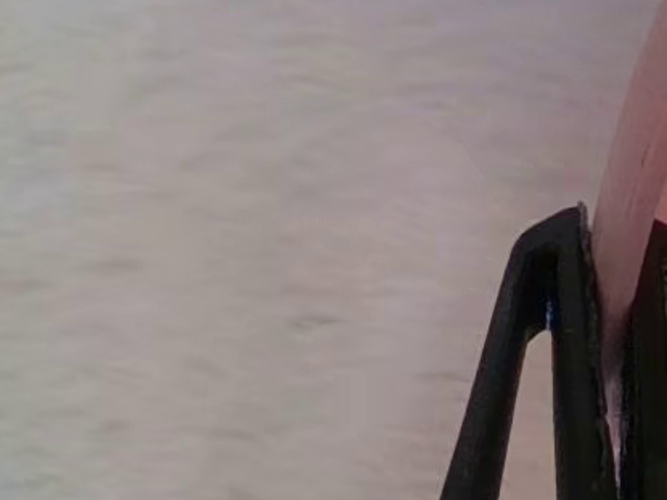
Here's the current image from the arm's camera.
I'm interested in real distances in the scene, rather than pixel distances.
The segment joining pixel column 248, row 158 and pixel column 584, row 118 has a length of 69 mm.
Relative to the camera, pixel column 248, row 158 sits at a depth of 215 mm.
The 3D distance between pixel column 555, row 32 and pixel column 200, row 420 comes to 109 mm.
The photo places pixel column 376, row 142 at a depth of 215 mm.
